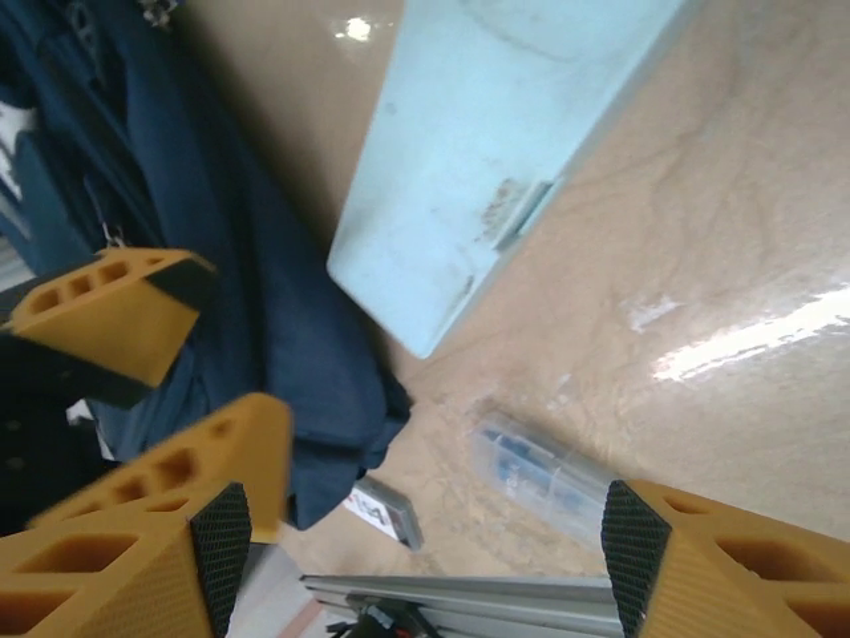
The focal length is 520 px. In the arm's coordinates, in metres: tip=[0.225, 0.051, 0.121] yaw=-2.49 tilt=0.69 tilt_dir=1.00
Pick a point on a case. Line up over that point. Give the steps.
Case: at (511, 146)
Spot straight below the gripper: (650, 245)
Error right in the image ~ -0.038 m
Error up in the image ~ 0.030 m
Image right, in the arm's axes = (cos(yaw), sin(yaw)) = (cos(-2.49), sin(-2.49)) = (-0.795, -0.606)
Image up, in the arm's axes = (-sin(yaw), cos(yaw)) = (0.606, -0.795)
Move = error right * image right + error up * image up = -0.038 * (-0.795, -0.606) + 0.030 * (0.606, -0.795) = (0.048, -0.001) m
Goal = tip + move = (0.225, 0.051) + (0.048, -0.001) = (0.273, 0.050) m
Length of the move = sqrt(0.048**2 + (-0.001)**2) = 0.048 m
Already lined up (within 0.02 m)? 0.048 >= 0.02, so no
